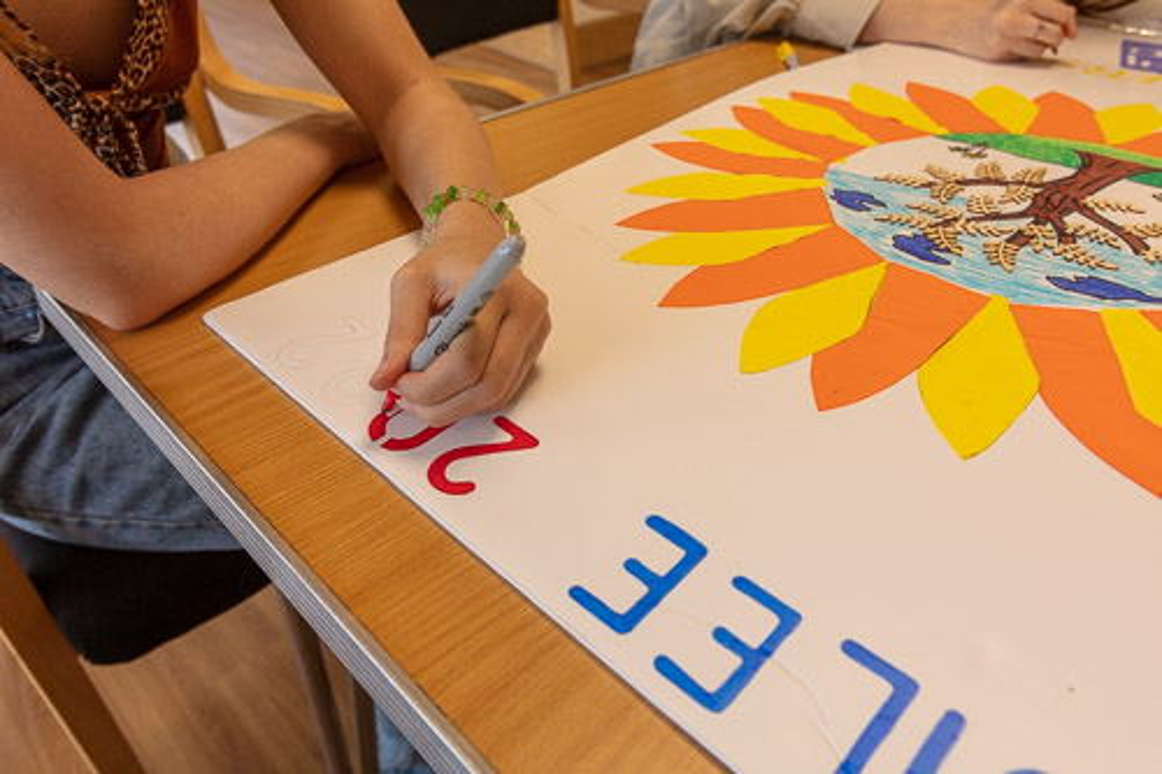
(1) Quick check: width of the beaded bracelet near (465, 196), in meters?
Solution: 0.056 m
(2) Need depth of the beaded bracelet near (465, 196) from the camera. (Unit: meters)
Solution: 0.726 m
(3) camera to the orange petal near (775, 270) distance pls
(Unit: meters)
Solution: 0.695 m
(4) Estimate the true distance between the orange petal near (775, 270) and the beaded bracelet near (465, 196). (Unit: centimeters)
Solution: 20.4 cm
